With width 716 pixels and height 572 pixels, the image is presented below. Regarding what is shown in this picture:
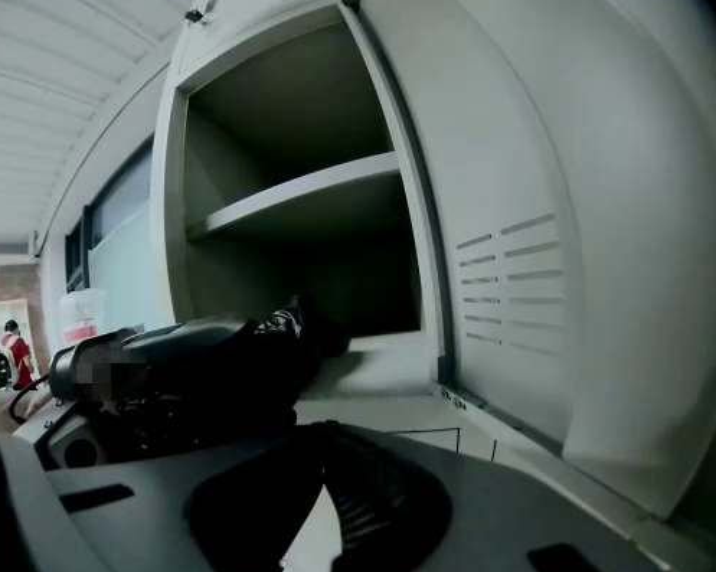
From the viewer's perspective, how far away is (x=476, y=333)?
12.2 centimetres

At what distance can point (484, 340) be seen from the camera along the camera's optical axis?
11.5 centimetres

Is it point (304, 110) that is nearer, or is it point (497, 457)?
point (497, 457)

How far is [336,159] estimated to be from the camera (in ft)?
1.72

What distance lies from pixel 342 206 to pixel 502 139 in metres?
0.21

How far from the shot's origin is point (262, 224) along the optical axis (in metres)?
0.27

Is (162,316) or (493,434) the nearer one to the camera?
(493,434)

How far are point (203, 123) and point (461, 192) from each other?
37.5cm

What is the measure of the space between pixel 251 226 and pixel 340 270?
0.31 metres

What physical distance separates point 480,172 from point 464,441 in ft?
0.58

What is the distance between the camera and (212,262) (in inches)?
9.74

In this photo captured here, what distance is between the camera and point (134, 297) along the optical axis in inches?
44.57

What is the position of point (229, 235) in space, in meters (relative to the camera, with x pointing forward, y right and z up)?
(0.272, -0.177, 0.075)

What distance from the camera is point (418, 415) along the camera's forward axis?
14.3 cm

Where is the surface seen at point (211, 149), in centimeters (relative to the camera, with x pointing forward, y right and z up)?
(26.7, -21.8, 22.0)

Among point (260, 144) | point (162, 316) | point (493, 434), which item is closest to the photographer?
point (493, 434)

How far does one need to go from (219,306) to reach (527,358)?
0.988 ft

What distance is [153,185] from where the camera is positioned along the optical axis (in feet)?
0.60

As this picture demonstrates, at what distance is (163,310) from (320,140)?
0.45m

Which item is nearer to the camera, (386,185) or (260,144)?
(386,185)

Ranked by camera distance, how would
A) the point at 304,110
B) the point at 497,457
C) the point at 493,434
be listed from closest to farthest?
the point at 493,434, the point at 497,457, the point at 304,110

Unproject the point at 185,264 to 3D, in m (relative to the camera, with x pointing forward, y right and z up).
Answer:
(0.205, -0.197, 0.030)

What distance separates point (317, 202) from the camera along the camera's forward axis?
0.24 metres
